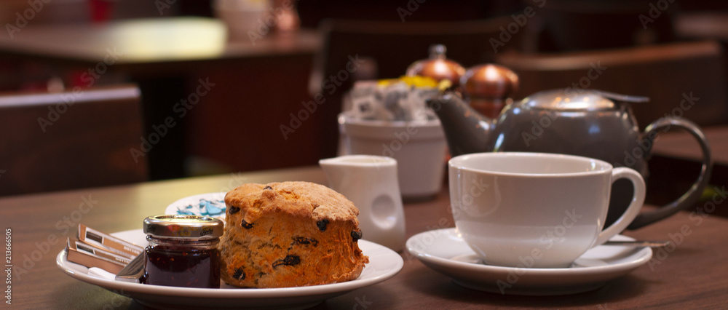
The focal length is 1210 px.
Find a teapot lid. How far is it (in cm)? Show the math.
Position in the image: (578, 99)
Edges: (521, 102), (648, 99)
Size in the image = √((648 − 521)² + (102 − 99)²) = 127 px
Physical size ≈ 9.9 cm
Distance = focal length × physical size / size in the image = 1210 × 9.9 / 127 = 94.3 cm
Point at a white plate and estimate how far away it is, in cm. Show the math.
Position in the image: (524, 279)
Edges: (408, 250), (646, 261)
Size in the image = √((646 − 408)² + (261 − 250)²) = 238 px
Physical size ≈ 15.8 cm
Distance = focal length × physical size / size in the image = 1210 × 15.8 / 238 = 80.3 cm
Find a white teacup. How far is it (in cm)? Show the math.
Position in the image: (536, 206)
Edges: (452, 206), (641, 206)
Size in the image = 641 − 452 = 189 px
Physical size ≈ 12.6 cm
Distance = focal length × physical size / size in the image = 1210 × 12.6 / 189 = 80.7 cm
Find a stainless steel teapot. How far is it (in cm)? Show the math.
Position in the image: (571, 135)
Edges: (427, 102), (711, 164)
Size in the image = √((711 − 427)² + (164 − 102)²) = 291 px
Physical size ≈ 22.4 cm
Distance = focal length × physical size / size in the image = 1210 × 22.4 / 291 = 93.1 cm
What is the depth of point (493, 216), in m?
0.80
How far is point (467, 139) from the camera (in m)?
0.98
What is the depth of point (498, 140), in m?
0.95
